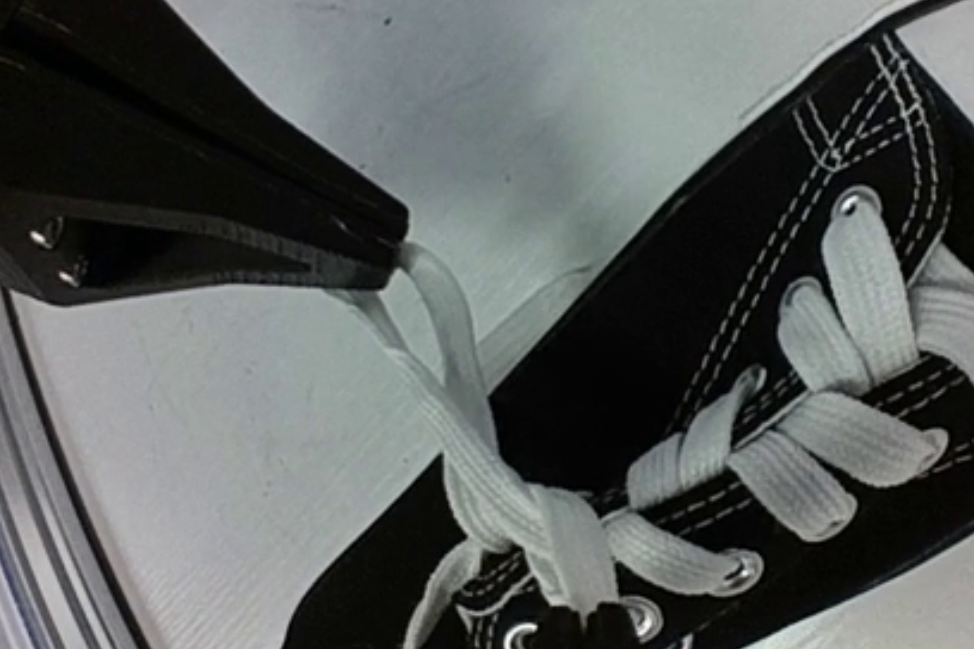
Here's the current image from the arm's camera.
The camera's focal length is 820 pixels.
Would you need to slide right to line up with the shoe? yes
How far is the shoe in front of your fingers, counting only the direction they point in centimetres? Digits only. 3.8
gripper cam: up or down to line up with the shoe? up
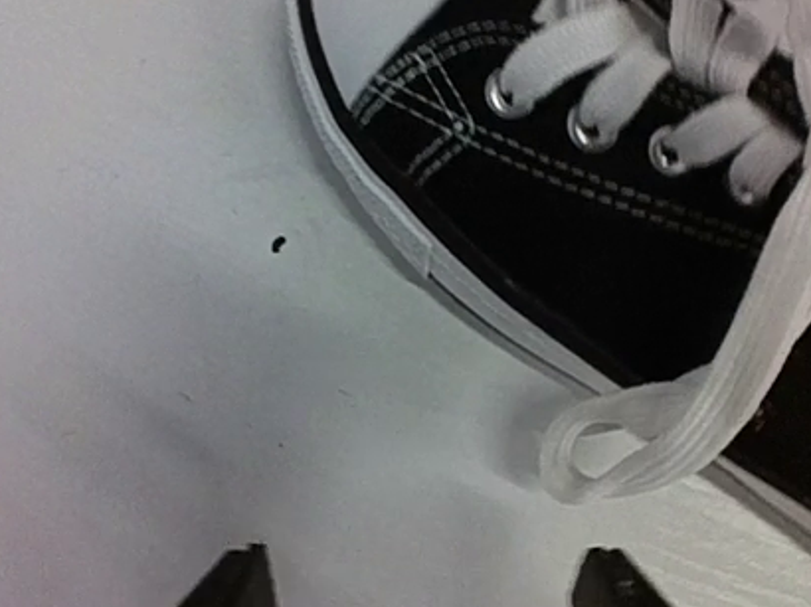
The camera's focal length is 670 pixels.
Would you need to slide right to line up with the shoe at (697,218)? yes
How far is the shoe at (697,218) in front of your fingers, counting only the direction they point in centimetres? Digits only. 4.6
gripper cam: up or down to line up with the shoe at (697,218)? up
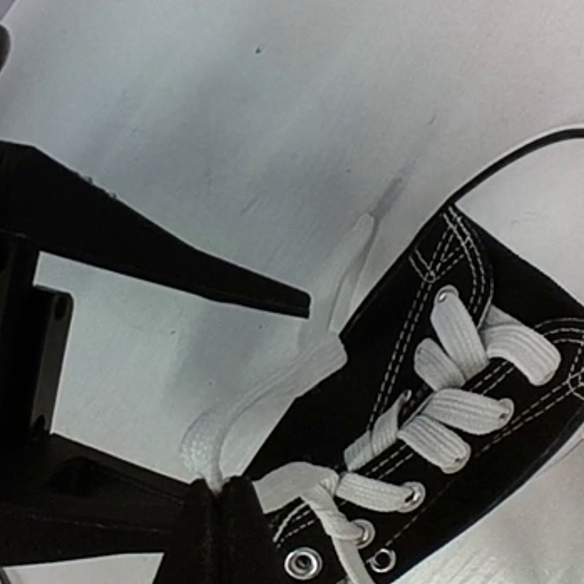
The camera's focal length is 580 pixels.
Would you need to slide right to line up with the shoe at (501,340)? yes
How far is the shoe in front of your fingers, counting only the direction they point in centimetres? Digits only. 4.6
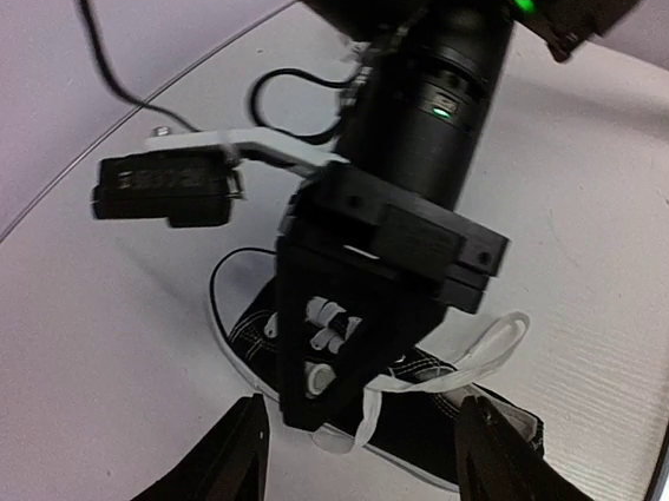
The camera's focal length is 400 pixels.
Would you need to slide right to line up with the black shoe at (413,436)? yes
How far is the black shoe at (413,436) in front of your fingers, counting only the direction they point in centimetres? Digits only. 6.4
